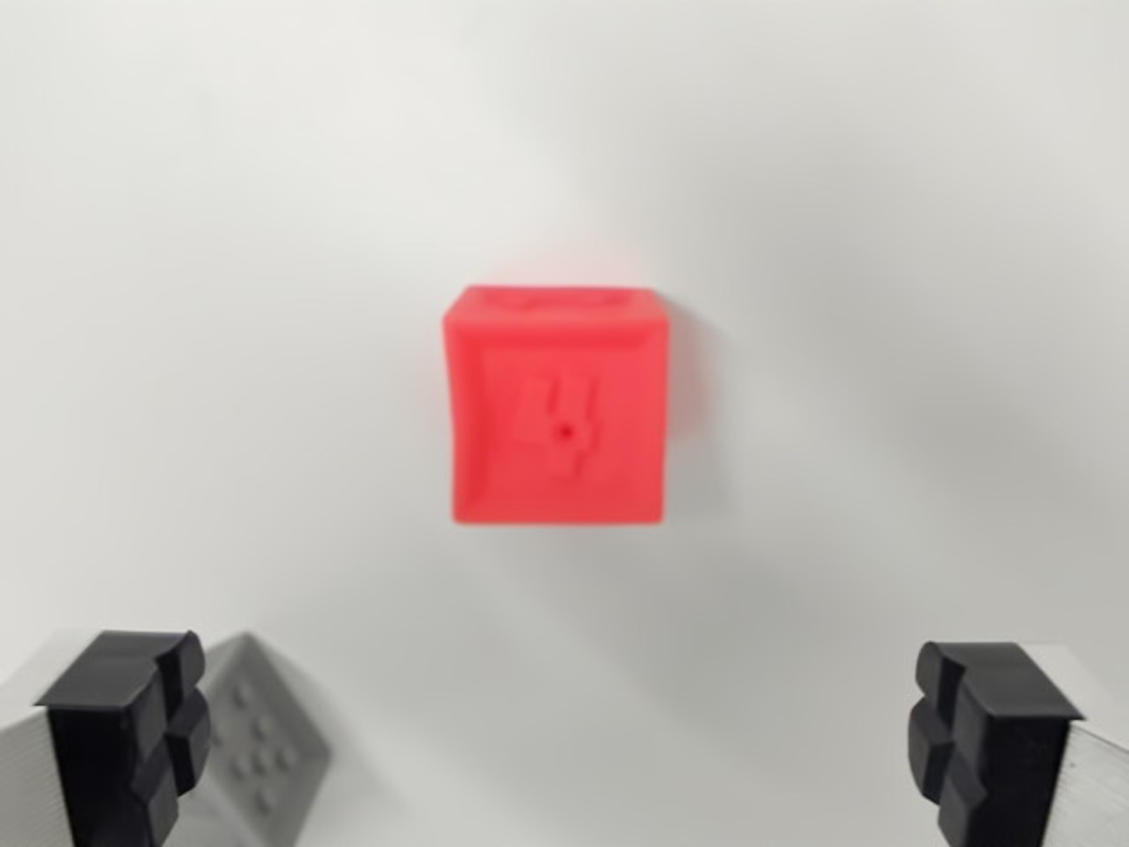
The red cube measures 5.3 cm across.
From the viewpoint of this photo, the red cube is 21.9 cm away.
